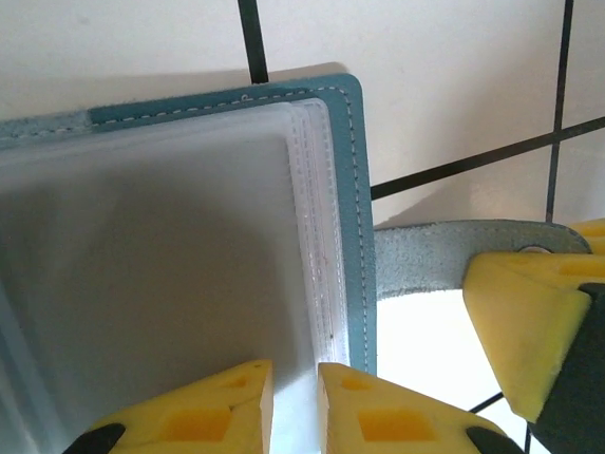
Operator: The point at (x=117, y=316) or the point at (x=420, y=59), which one's closer?
Robot: point at (x=117, y=316)
Operator: The soft teal-blue bifold card holder @ (x=360, y=216) or the point at (x=46, y=183), which one's closer?
Robot: point at (x=46, y=183)
Operator: The point at (x=39, y=129) or the point at (x=455, y=296), which one's closer?
Robot: point at (x=39, y=129)
Operator: i need the depth for the point at (x=353, y=380)
I need it in centimetres. Number only.
Robot: 8.1
Operator: distance camera the point at (x=548, y=267)
I need it in centimetres. Number only.
Robot: 9.4
Operator: Distance, the soft teal-blue bifold card holder @ (x=360, y=216) to the point at (x=46, y=183)? I need it in centimetres. Number only.
Robot: 6.9
Operator: How much distance lies between the point at (x=420, y=59) and the point at (x=353, y=380), point to point? I need it in centimetres. Number only.
Robot: 7.9
Operator: Work out how far the point at (x=39, y=129) is from the point at (x=117, y=316). I need it in centimetres. Number only.
Robot: 3.7
